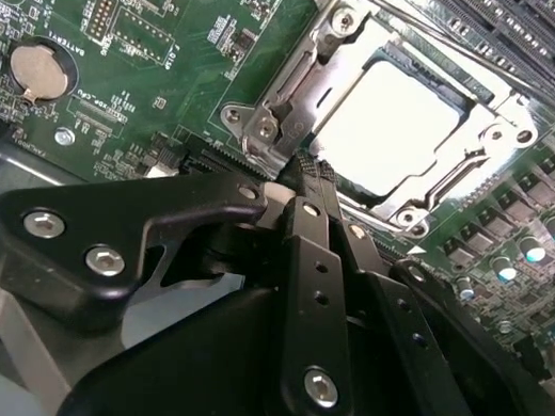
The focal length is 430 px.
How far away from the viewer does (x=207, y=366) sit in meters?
0.066

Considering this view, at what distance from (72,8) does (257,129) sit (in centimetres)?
7.4

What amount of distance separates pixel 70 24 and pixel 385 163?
0.122 metres

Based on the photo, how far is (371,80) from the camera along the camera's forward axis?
140 mm

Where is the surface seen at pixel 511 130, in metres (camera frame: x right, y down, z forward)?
(0.085, -0.028, 0.152)

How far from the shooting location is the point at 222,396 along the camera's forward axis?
0.204 ft

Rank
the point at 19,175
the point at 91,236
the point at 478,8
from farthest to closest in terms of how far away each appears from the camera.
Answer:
the point at 19,175 → the point at 478,8 → the point at 91,236

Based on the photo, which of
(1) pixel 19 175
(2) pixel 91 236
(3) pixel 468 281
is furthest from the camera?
(3) pixel 468 281

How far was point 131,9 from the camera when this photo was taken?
5.48 inches

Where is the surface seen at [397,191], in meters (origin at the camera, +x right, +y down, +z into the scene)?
(0.047, -0.007, 0.167)

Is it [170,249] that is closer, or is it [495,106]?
[170,249]

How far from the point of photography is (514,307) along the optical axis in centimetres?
21.2

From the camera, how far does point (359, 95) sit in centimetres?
14.4

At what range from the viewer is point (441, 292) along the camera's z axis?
0.115 m

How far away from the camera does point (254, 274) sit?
0.364 feet

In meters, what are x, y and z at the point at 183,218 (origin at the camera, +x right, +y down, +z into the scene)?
(-0.020, 0.002, 0.091)

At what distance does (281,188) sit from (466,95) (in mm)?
72

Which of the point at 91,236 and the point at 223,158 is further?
the point at 223,158

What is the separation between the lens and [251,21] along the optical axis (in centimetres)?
13.9

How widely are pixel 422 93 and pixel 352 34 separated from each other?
3.1 cm

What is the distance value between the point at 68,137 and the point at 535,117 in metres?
0.177
